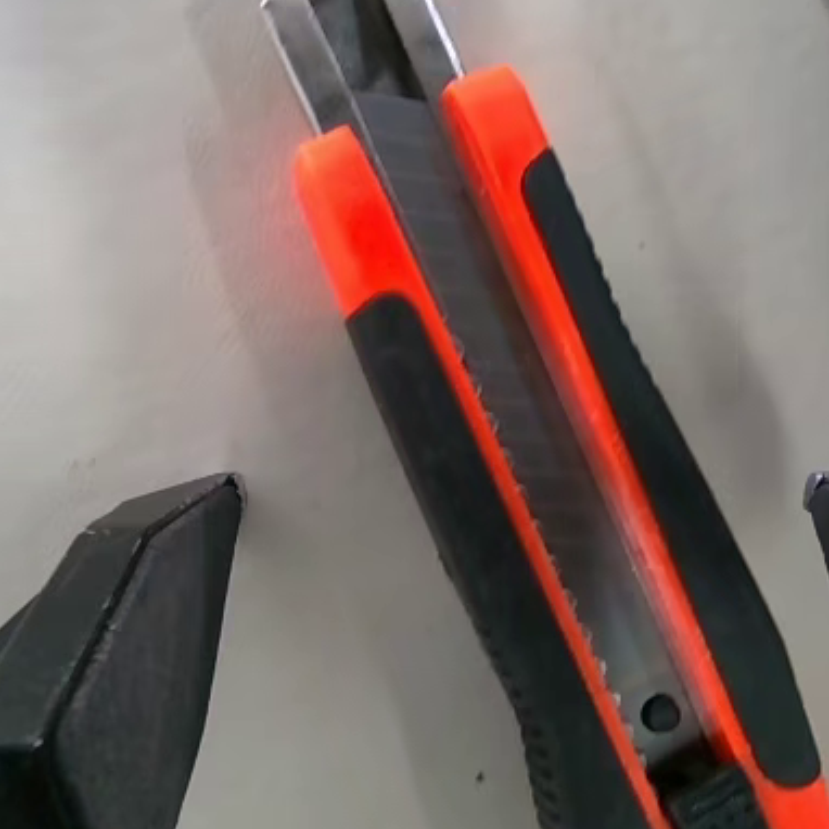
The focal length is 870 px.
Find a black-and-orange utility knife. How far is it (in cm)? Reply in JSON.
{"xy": [587, 550], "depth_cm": 9.7}
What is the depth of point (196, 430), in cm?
10.2
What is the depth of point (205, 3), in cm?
9.9
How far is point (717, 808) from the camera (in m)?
0.096
